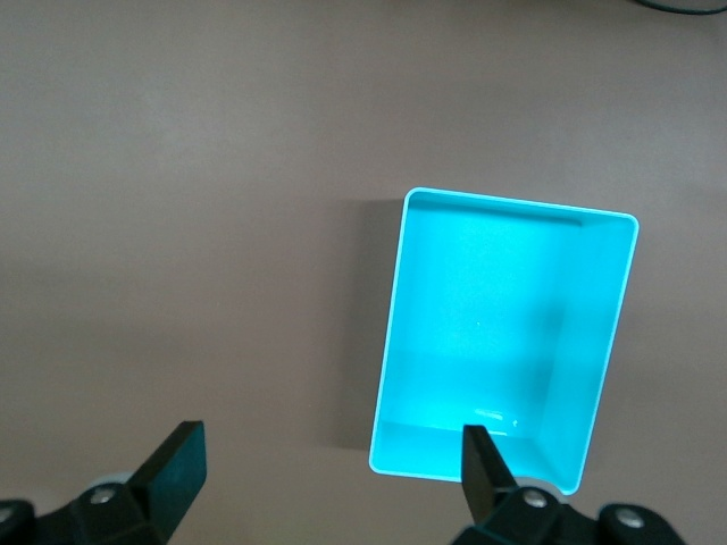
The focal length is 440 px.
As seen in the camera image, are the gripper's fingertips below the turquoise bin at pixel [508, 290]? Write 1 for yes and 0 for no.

1.

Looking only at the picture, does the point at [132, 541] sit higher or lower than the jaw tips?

Lower.

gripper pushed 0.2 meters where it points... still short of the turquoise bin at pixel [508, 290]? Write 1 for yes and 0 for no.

1

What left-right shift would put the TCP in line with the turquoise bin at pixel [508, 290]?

Right 7.7 inches.

